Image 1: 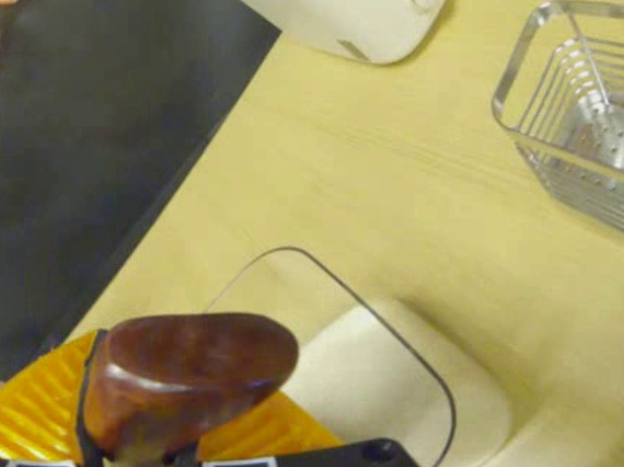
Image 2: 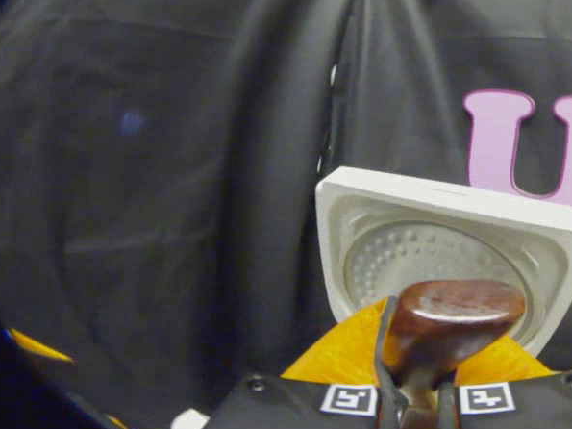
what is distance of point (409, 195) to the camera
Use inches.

7.1 inches

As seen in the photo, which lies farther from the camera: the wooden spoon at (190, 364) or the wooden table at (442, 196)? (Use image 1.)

The wooden table

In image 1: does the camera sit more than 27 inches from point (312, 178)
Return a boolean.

False

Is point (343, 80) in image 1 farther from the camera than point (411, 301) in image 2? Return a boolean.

True

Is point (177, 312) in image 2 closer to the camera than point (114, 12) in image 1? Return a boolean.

False

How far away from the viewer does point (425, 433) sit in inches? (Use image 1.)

9.4 inches

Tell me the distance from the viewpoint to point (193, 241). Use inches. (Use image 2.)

26.9 inches

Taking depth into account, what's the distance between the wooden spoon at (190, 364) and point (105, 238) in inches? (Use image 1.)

27.9 inches

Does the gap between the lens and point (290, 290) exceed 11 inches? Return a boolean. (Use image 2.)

True

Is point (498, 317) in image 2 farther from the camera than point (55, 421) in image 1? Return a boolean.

False

